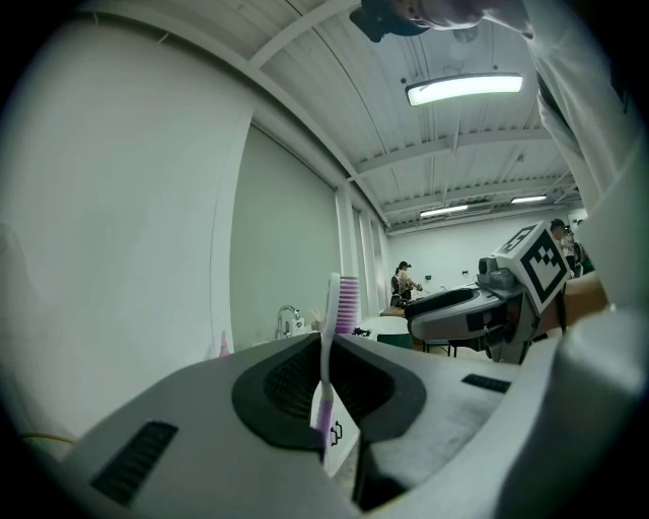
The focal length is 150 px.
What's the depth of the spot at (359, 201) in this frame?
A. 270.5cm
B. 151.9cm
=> A.
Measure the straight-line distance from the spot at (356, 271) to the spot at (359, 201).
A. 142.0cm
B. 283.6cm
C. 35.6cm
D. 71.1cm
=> A.
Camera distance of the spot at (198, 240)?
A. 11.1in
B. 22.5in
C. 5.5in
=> B.
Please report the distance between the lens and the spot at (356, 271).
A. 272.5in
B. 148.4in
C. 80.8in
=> C.
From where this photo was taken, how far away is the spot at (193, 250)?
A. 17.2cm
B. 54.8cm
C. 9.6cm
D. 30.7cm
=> B.
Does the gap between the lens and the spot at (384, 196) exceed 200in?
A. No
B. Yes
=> A.
